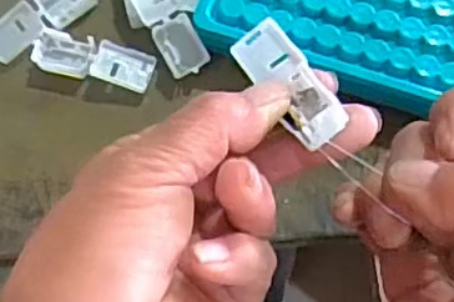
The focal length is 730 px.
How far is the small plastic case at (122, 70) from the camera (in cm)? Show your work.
Edge pixels: (94, 55), (152, 77)
Real size ≈ 2.9 cm
Size in the image = sqrt((152 - 94)^2 + (77 - 55)^2) = 62 px
Depth = focal length * real size / size in the image = 730 * 2.9 / 62 = 34.1 cm
